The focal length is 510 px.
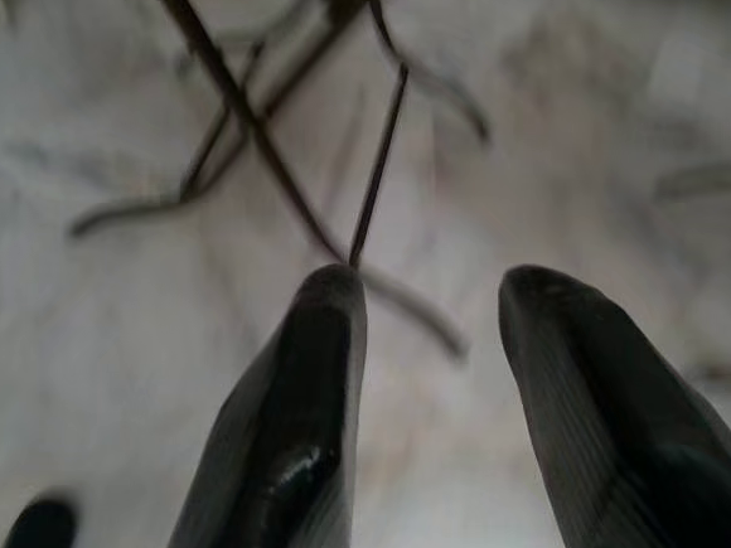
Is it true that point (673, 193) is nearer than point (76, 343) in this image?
No

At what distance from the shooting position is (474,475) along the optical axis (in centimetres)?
70.7

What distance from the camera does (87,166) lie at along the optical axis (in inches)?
33.09

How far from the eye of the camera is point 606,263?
0.871 meters

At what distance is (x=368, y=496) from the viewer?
67.7 centimetres

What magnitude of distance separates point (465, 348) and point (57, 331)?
2.001 ft

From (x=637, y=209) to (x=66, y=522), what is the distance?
1014 millimetres

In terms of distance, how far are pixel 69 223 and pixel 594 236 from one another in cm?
88.1

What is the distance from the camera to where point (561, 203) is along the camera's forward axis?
0.918 meters

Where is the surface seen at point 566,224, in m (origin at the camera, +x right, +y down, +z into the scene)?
(0.354, -0.087, 0.896)

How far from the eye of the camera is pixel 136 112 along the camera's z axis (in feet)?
2.926

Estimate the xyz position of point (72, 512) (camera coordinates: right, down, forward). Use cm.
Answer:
(-35.7, 29.0, 62.3)

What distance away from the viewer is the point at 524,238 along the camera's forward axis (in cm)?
87.1

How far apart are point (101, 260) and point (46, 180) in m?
0.176

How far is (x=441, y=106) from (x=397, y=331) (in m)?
0.483

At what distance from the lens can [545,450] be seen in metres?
0.081

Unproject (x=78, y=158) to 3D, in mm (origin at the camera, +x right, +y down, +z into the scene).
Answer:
(-484, -196, 845)

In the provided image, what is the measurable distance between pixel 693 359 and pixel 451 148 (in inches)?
21.15

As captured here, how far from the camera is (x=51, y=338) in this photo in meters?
0.744

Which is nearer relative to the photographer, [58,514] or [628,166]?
[58,514]

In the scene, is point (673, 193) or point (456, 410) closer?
point (456, 410)
